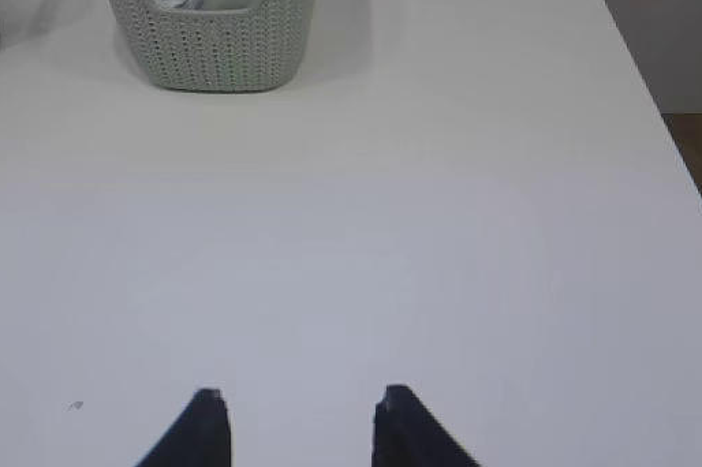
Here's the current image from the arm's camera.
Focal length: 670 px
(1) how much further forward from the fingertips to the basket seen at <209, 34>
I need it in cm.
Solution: 40.0
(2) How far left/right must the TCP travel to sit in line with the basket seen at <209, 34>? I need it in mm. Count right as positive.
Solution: -55
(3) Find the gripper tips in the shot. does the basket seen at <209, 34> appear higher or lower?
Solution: higher
